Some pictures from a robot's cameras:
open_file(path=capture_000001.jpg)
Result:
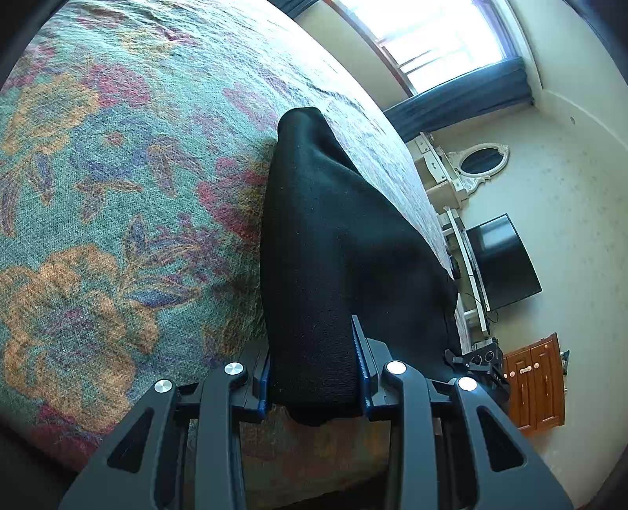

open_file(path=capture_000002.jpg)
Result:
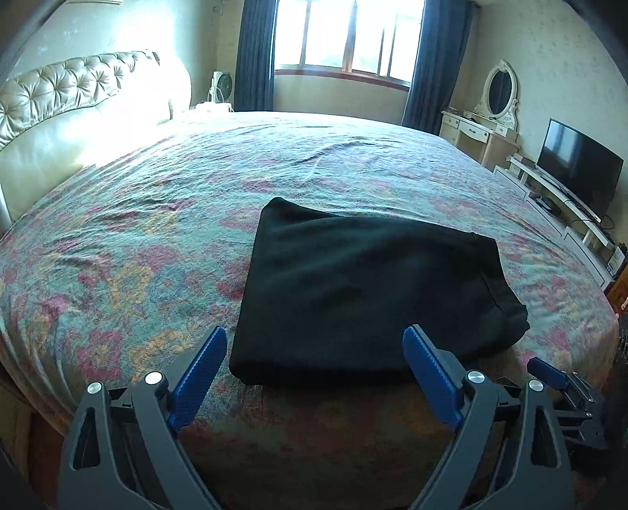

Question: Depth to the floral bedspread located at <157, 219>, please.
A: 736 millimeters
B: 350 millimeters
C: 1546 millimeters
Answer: B

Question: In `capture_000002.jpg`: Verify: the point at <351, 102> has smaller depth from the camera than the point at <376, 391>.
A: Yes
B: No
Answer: B

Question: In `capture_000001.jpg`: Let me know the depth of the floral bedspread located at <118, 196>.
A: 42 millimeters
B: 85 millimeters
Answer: B

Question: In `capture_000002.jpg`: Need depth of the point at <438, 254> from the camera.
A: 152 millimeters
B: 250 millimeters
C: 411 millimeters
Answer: B

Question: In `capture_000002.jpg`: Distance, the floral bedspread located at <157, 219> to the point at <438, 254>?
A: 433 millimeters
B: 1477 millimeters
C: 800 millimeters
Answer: A

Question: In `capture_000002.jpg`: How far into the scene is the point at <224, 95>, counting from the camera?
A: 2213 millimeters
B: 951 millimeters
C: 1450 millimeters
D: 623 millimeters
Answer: A

